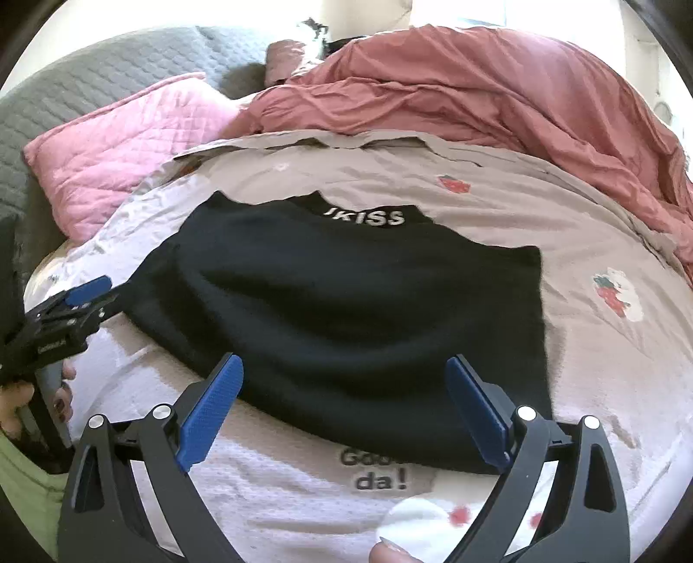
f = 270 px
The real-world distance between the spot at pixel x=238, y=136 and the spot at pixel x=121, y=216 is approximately 0.429 m.
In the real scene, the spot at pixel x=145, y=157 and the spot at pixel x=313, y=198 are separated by 0.543 m, point to point.
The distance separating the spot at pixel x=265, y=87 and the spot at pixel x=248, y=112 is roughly 0.468 m.
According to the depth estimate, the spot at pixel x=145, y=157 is 0.484 m from the camera.
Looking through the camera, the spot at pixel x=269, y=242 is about 0.241 m away.
